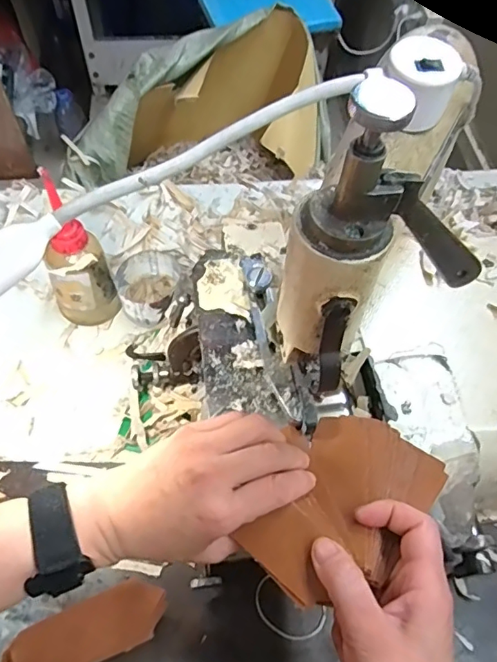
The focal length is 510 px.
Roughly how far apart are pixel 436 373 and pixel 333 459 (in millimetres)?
109

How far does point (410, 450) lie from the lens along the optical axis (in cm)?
35.6

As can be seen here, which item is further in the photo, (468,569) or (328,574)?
(468,569)

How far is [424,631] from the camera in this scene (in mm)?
265

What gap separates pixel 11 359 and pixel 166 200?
0.268m

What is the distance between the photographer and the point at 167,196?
0.651m

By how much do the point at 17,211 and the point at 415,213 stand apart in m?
0.525

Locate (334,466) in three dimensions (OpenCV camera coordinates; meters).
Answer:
(0.058, 0.091, 0.345)

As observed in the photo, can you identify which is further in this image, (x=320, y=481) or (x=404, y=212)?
(x=320, y=481)

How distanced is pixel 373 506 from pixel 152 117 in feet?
3.645

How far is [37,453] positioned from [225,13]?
1.259m

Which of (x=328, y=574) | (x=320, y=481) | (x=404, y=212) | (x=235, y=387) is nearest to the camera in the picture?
(x=404, y=212)

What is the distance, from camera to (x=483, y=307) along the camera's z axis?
423mm

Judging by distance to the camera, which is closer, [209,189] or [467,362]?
[467,362]

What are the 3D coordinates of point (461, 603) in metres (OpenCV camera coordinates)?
(0.179, 0.230, 0.432)

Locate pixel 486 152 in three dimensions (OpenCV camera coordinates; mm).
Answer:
(487, -366, 1053)

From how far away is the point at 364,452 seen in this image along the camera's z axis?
0.348m

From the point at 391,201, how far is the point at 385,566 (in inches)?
8.58

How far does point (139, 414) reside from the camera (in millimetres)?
499

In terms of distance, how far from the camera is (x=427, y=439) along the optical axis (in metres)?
0.366

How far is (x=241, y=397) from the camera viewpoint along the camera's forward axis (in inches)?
14.64

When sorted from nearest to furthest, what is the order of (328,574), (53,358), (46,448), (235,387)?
(328,574), (235,387), (46,448), (53,358)

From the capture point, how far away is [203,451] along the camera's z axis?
0.299 m
